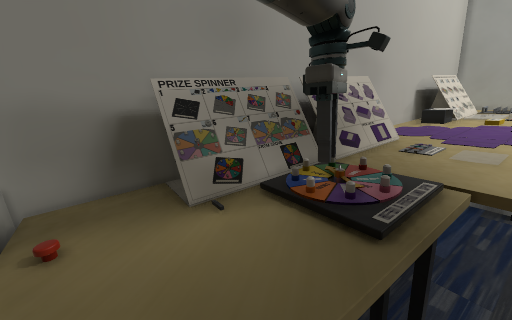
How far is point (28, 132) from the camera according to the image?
466mm

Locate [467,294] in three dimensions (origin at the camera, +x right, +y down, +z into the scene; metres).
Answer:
(1.043, 0.663, 1.123)

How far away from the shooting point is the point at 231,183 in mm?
522

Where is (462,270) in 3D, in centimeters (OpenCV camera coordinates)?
(115.1, 61.6, 126.9)

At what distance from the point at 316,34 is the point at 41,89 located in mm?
558

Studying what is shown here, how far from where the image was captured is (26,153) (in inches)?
18.47

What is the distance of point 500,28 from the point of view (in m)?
1.586

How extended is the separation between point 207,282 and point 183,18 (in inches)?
24.58

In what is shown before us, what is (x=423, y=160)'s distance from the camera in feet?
2.138

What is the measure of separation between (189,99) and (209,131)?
0.299ft

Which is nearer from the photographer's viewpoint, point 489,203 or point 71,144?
point 489,203

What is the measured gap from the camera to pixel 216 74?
673 millimetres

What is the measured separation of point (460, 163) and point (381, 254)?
50.6cm

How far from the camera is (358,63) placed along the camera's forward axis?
1057 millimetres

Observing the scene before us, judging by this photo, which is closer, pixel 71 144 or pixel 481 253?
pixel 71 144

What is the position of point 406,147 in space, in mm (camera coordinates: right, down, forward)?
(501, -42, 758)

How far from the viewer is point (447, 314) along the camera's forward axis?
3.386 feet

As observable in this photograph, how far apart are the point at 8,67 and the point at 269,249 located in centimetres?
58.8

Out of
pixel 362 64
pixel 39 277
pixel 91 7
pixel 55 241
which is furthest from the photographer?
pixel 362 64

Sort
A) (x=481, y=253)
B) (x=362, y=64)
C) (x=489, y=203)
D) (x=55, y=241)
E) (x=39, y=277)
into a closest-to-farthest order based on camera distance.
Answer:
(x=39, y=277), (x=55, y=241), (x=489, y=203), (x=362, y=64), (x=481, y=253)

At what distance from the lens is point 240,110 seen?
1.987ft

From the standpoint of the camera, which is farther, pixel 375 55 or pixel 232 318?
pixel 375 55

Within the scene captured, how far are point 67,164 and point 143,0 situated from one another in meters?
0.419
